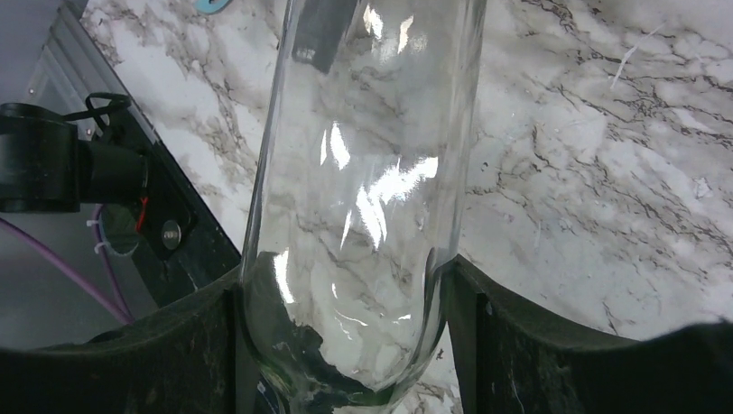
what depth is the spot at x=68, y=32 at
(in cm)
52.4 centimetres
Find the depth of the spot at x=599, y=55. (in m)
0.226 metres
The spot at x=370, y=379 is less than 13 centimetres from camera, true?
yes
